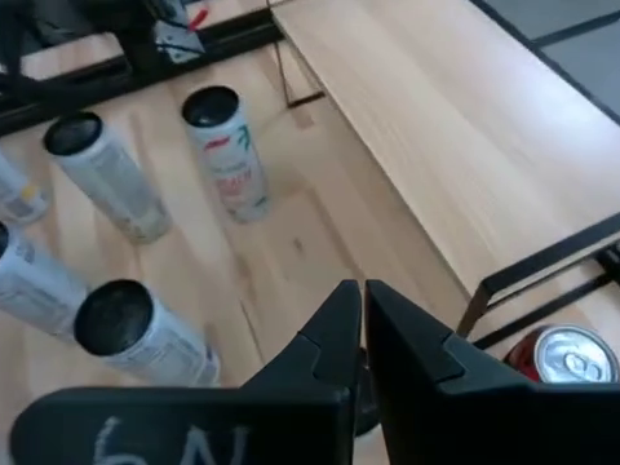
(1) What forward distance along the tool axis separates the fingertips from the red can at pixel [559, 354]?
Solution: 14.3 centimeters from the fingertips.
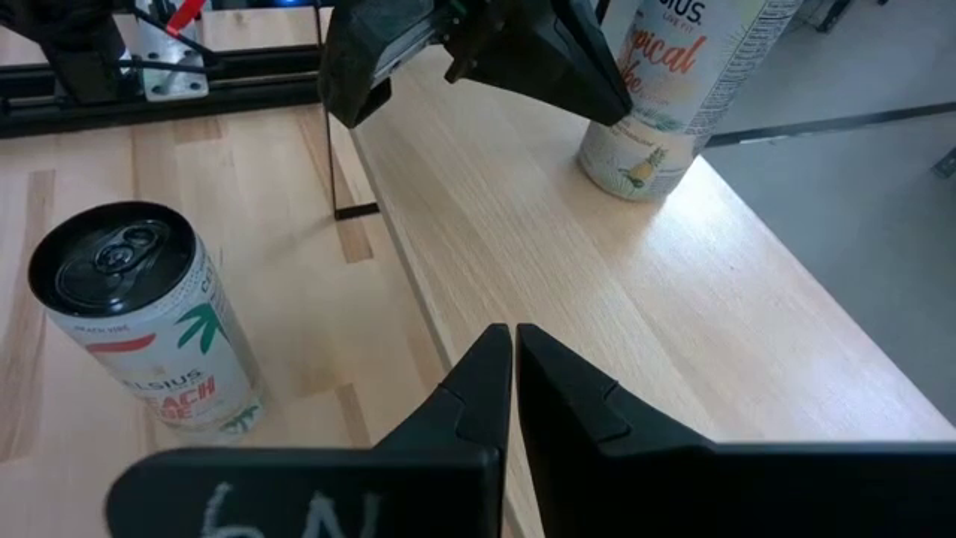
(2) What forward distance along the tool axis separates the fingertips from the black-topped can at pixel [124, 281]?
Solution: 6.9 centimeters from the fingertips.
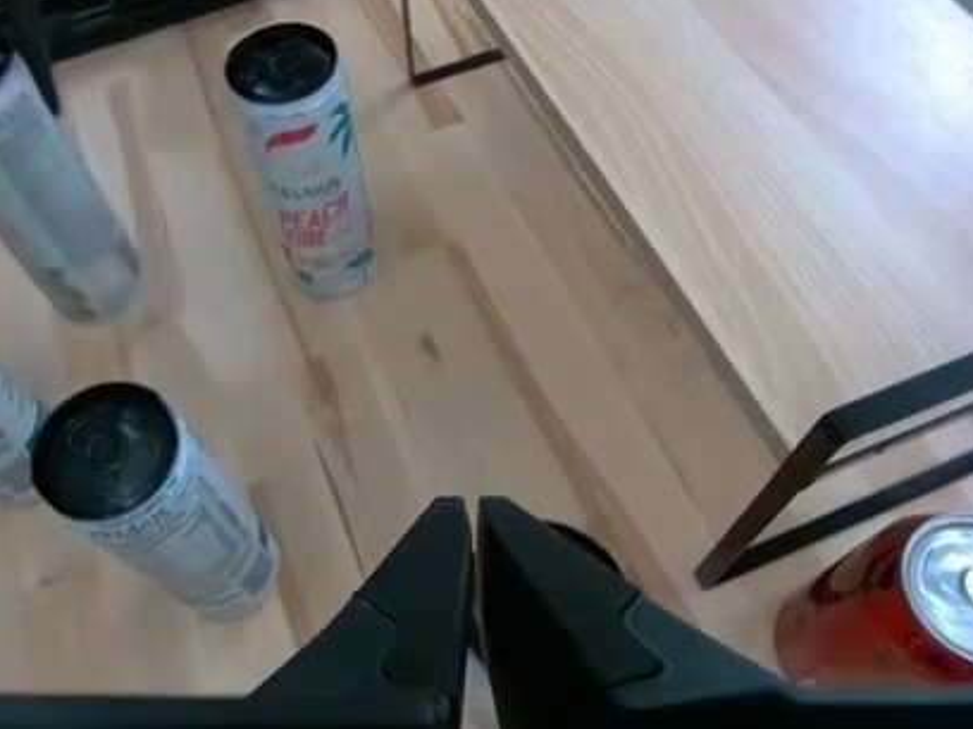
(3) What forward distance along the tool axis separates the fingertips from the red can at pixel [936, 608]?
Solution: 13.1 centimeters from the fingertips.
